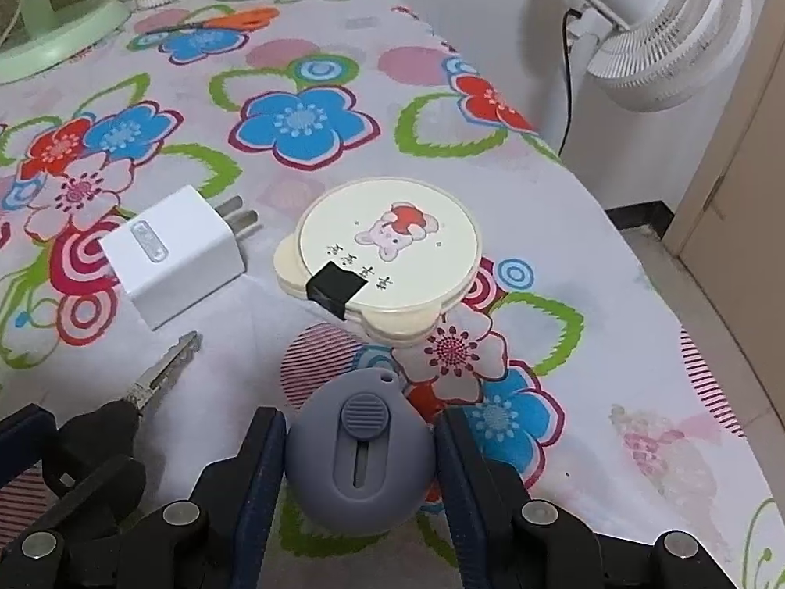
Q1. To pick up the lilac round gadget, how wide is it across?
A1. About 3.7 centimeters.

Q2. Compare the depth of the white charger cube and the lilac round gadget. Which is farther?
A2. The white charger cube.

